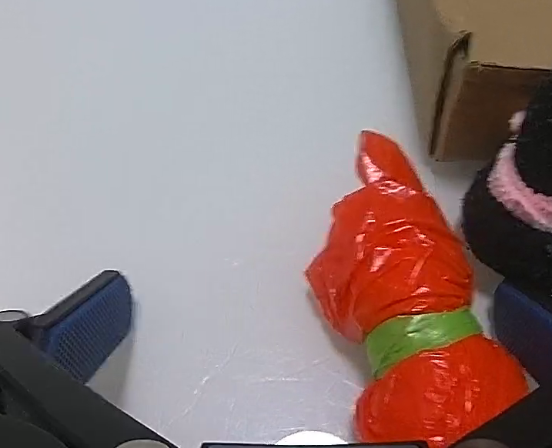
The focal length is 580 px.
[INFO] sensor-to-spot at (252, 158) distance: 19 cm
[INFO] sensor-to-spot at (21, 185) distance: 18 cm
[INFO] sensor-to-spot at (538, 202) distance: 13 cm
[INFO] sensor-to-spot at (186, 1) distance: 23 cm
